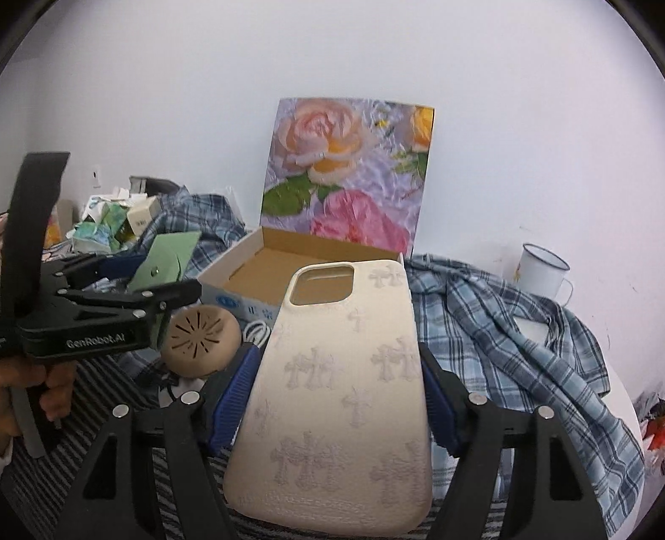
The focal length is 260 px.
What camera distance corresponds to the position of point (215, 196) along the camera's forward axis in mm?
497

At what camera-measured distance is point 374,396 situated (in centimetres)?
8.2

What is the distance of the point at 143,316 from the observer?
108 mm

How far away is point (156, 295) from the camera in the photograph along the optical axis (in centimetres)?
12.8

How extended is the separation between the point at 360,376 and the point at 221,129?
58.7cm

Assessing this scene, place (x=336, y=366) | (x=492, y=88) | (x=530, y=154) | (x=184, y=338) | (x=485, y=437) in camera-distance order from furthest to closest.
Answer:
(x=530, y=154) > (x=492, y=88) > (x=184, y=338) > (x=336, y=366) > (x=485, y=437)

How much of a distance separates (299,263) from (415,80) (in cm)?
39.0

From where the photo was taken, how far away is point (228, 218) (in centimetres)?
50.0

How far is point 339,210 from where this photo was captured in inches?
17.69

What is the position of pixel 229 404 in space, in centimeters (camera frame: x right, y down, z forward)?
(-3.4, 4.4, 7.3)

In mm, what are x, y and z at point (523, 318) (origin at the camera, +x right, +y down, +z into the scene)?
(307, 74, 329)

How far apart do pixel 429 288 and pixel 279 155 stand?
356mm

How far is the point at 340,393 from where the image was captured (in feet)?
0.278

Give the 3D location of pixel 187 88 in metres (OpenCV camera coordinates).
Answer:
(-0.349, -0.442, 0.441)

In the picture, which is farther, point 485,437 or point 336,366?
point 336,366

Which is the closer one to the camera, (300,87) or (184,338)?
(184,338)

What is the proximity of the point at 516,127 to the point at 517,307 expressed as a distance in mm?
331

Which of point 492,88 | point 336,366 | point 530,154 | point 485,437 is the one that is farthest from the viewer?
point 530,154

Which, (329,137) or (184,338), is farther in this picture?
(329,137)

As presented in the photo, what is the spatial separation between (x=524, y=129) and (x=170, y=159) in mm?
812

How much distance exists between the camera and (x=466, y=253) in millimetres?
492

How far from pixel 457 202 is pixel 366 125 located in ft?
0.732

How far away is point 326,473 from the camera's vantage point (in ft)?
0.193
